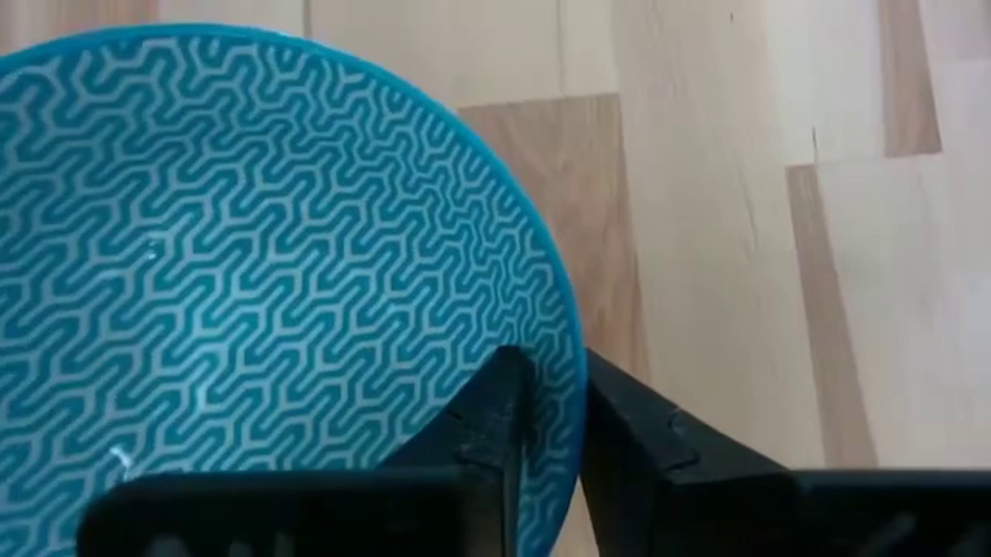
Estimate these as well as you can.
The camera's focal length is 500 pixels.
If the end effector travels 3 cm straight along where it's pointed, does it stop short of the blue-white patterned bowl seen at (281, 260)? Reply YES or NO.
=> NO.
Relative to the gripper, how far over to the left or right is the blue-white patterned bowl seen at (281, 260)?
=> Left: 2.5 in.
